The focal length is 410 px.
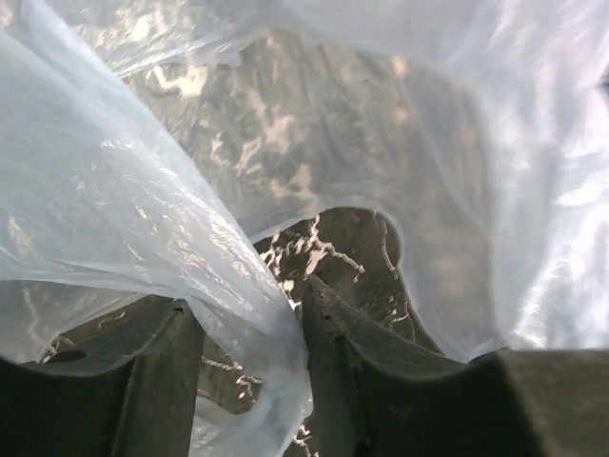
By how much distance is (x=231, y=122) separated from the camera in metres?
0.20

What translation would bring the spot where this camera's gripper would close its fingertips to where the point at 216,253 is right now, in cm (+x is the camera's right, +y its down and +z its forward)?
(-0.8, -1.1, -2.3)

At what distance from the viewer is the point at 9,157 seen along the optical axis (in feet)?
0.45

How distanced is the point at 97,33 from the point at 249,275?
11.8 centimetres

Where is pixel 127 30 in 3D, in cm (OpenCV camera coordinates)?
(-7.3, -8.2, 16.3)

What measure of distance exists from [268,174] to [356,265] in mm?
98

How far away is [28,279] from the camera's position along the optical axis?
15.4cm

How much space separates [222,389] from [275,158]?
5.47 inches

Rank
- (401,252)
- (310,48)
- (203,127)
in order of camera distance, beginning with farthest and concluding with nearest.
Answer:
(401,252)
(310,48)
(203,127)

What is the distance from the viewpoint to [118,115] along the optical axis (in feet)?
0.49

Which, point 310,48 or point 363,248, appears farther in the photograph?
point 363,248

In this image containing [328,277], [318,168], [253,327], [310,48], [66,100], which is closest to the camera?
[253,327]

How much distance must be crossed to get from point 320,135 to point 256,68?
0.06 metres

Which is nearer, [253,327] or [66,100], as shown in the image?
[253,327]

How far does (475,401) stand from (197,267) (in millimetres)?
98

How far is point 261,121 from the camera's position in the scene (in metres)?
0.21

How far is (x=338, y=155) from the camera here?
0.25m

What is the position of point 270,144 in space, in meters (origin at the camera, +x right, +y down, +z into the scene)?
(-0.018, -0.045, 0.219)

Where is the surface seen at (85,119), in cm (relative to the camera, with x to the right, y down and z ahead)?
(-8.1, -4.0, 14.4)

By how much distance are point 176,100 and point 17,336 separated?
0.12 m

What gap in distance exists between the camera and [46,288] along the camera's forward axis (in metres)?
0.17

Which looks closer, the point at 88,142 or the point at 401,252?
the point at 88,142

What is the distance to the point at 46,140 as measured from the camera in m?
0.14

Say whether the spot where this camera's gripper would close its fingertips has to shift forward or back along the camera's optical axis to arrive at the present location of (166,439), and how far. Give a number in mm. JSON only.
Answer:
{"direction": "back", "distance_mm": 70}

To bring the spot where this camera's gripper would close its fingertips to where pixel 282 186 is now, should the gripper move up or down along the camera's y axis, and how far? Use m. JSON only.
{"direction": "up", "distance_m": 0.043}

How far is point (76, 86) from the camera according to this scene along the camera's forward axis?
0.14m

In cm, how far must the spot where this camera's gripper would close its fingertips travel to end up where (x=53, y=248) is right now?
7.8
